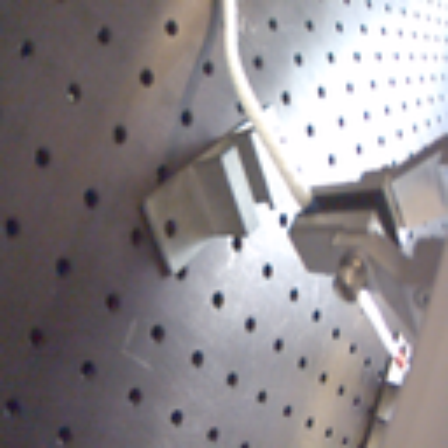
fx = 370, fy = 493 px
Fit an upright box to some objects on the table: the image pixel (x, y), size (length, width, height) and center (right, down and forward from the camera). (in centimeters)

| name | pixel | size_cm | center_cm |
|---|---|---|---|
| gray metal bracket | [218, 194] | [5.4, 2.9, 2.8] | [-0.4, -0.8, 16.3] |

